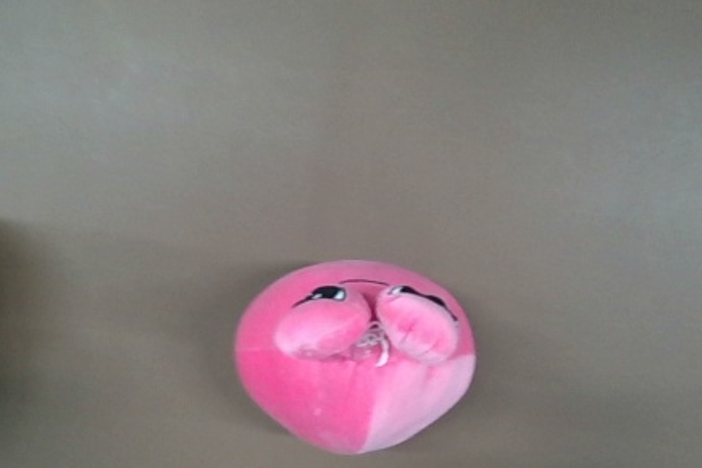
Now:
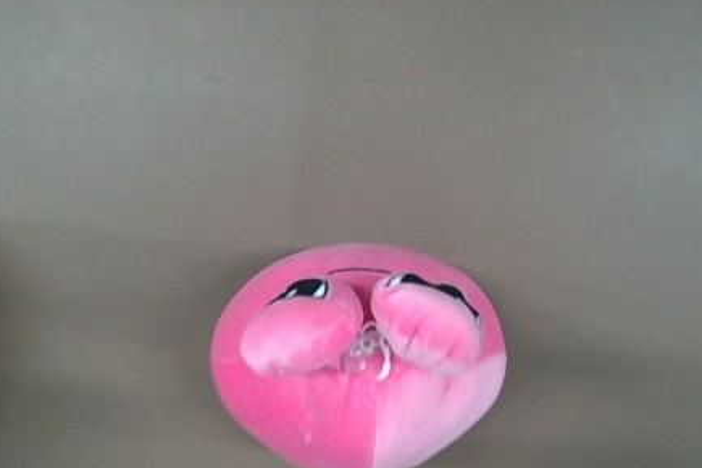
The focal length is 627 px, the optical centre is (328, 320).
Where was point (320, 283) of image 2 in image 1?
[338, 289]
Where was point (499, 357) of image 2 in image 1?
[470, 356]
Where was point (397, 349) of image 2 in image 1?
[395, 342]
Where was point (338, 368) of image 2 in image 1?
[347, 356]
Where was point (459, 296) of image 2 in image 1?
[443, 305]
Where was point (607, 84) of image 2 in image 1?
[565, 142]
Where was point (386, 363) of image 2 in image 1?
[384, 354]
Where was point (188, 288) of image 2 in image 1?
[213, 289]
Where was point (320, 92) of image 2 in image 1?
[333, 134]
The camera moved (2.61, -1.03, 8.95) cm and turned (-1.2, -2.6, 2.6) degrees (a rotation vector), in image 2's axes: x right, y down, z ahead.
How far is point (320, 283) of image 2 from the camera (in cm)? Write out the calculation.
In image 1: (338, 289)
Lens distortion: small
Without the rotation = (338, 289) rotated by (1.2, 2.6, -2.6) degrees = (365, 275)
Parallax in x = 365 - 320 = 45 px
Pixels from centre = 365 - 328 = 37 px
Depth = (focal length * move right - pixels from centre * move ahead) / parallax = (627 * 2.61 - 37 * 8.95) / 45 = (1636.47 - 331.15) / 45 = 1305.32 / 45 = 29.0 cm
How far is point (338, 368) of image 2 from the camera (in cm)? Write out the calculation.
In image 1: (347, 356)
Lens distortion: small
Without the rotation = (347, 356) rotated by (1.2, 2.6, -2.6) degrees = (377, 341)
Parallax in x = 377 - 338 = 39 px
Pixels from centre = 377 - 328 = 49 px
Depth = (focal length * move right - pixels from centre * move ahead) / parallax = (627 * 2.61 - 49 * 8.95) / 39 = (1636.47 - 438.55) / 39 = 1197.92 / 39 = 30.7 cm
